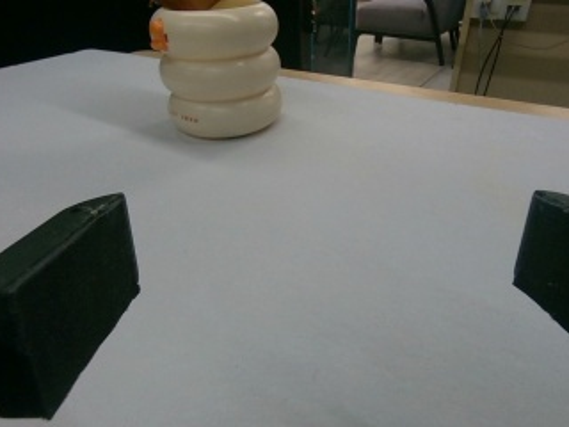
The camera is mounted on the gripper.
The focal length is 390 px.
Question: Not the pixel distance, the real one: how far is the spot at pixel (482,349) from the cup at (221,70)? Reply in plain English.
Answer: The distance from the spot at pixel (482,349) to the cup at (221,70) is 10.1 inches.

Question: Which is the more faraway one, the cup at (221,70) or the spot at pixel (383,299)? Reply in plain English.
Answer: As for the cup at (221,70) and the spot at pixel (383,299), the farther away is the cup at (221,70).

Question: Work out how far the spot at pixel (166,310) is from the camera's viewpoint. Reply in plain English.
Answer: In this image, the depth of the spot at pixel (166,310) is roughly 7.2 inches.

Question: The spot at pixel (431,72) or the spot at pixel (518,150): which one is nearer the camera? Reply in plain English.
Answer: Between the spot at pixel (431,72) and the spot at pixel (518,150), the one that comes first in depth is the spot at pixel (518,150).

